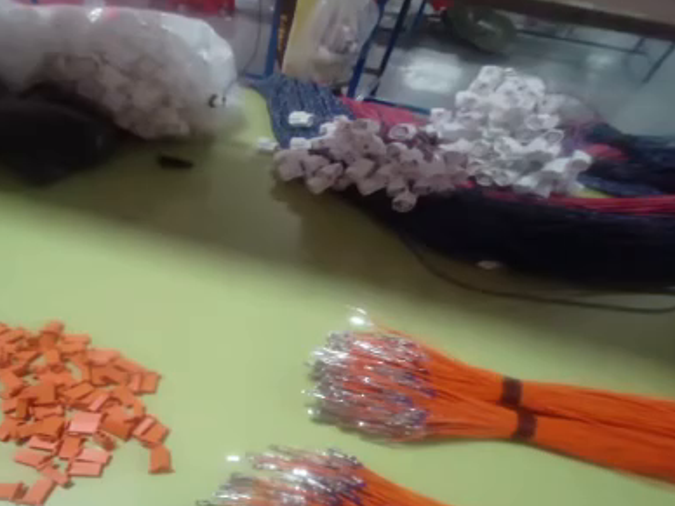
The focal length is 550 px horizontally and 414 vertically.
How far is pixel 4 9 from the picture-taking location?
2.050 ft

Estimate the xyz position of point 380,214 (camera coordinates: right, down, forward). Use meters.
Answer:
(0.043, -0.052, 0.639)

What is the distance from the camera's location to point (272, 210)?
0.633 metres

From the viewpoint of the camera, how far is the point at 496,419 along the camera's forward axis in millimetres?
385

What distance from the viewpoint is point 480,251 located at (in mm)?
613

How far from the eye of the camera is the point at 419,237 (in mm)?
614

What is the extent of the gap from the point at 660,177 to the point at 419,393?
0.652 meters

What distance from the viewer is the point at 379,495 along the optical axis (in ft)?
1.041

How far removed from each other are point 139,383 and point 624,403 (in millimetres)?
356

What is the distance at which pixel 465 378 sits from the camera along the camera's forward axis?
423mm

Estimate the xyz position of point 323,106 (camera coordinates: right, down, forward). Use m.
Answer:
(-0.026, -0.259, 0.827)

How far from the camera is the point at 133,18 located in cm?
64.8

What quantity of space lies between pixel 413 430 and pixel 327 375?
0.247 feet

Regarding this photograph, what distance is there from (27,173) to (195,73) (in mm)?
240

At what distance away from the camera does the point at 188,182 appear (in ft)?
2.144

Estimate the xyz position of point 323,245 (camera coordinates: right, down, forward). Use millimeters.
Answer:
(-17, -7, 592)
